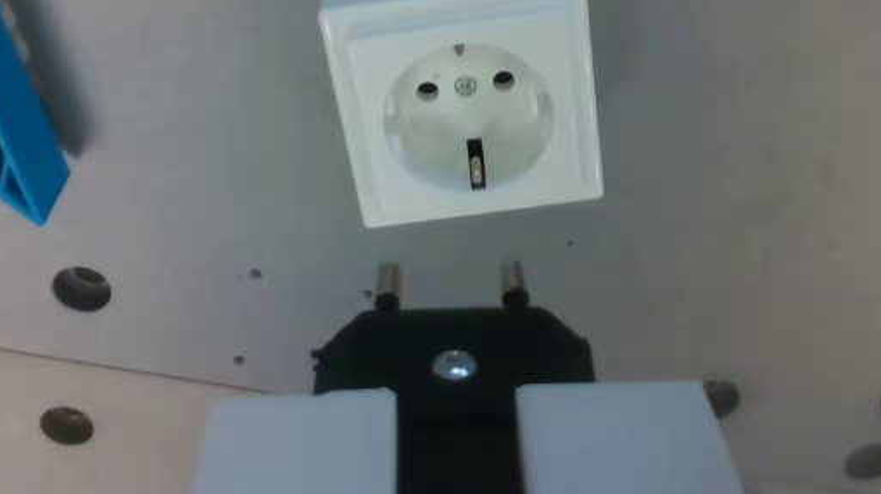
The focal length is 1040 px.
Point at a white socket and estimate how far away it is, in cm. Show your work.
Position in the image: (455, 23)
Endpoints: (335, 86), (590, 50)
Span in the image = sqrt((590 - 335)**2 + (86 - 50)**2) = 258 px
Real span ~ 5.9 cm
Depth = focal length * real span / span in the image = 1040 * 5.9 / 258 = 23.8 cm
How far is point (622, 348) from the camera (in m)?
0.344
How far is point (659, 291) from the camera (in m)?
0.332
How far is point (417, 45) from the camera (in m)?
0.235
